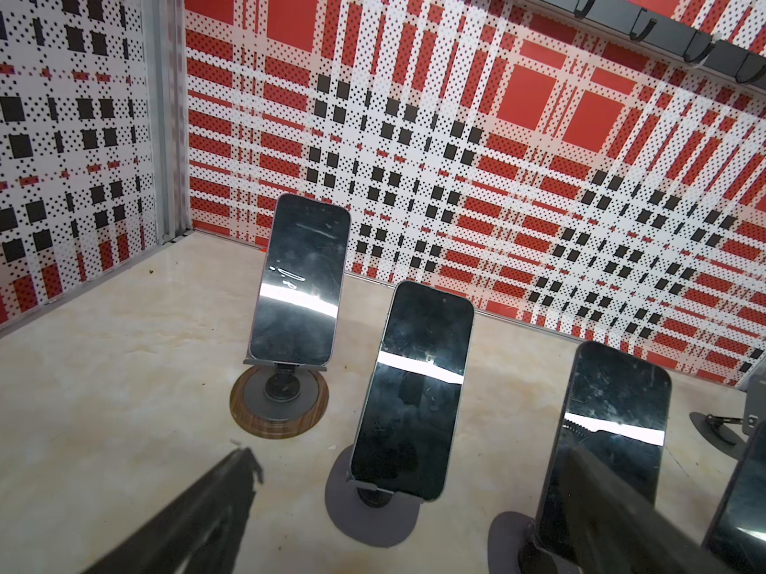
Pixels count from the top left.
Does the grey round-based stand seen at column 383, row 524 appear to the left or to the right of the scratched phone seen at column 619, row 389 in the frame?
left

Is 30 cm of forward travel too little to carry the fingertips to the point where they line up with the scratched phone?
no

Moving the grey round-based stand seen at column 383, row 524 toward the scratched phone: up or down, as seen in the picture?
up

